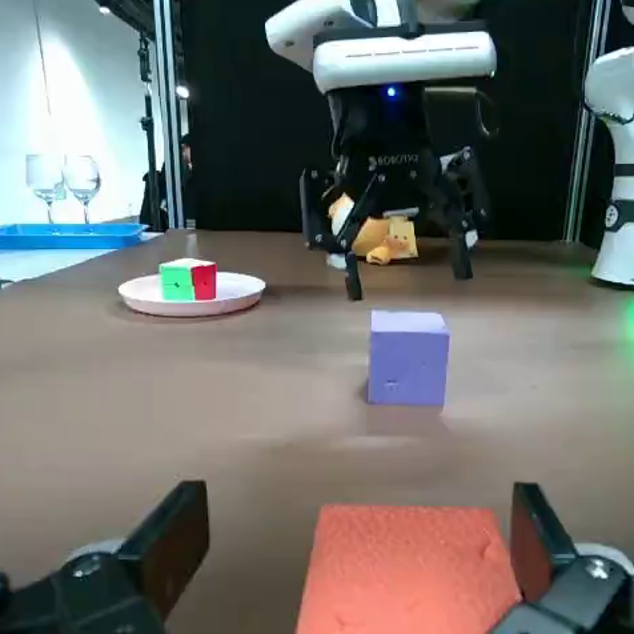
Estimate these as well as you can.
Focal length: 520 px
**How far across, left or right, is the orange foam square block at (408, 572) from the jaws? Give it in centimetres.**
1.4 cm right

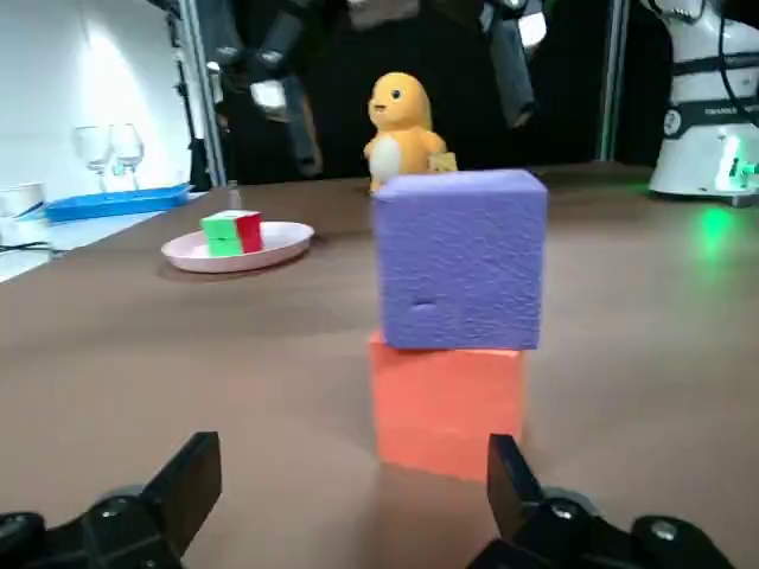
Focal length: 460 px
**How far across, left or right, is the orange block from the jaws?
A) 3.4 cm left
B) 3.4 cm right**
B

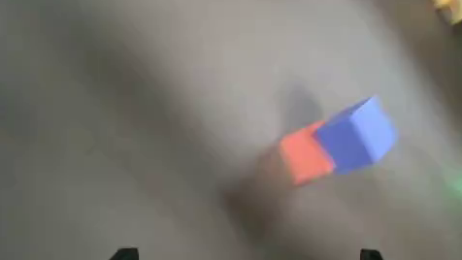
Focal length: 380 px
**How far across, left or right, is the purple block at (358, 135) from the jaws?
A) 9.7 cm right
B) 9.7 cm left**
A

